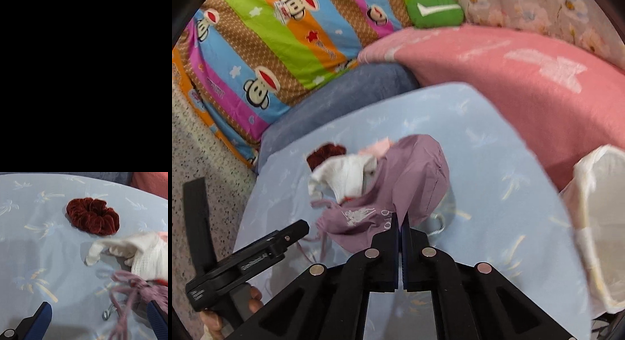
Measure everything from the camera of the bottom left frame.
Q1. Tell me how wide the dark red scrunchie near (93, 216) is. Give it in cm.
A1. Something like 8.5 cm.

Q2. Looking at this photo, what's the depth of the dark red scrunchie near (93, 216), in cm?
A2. Maybe 20.0 cm.

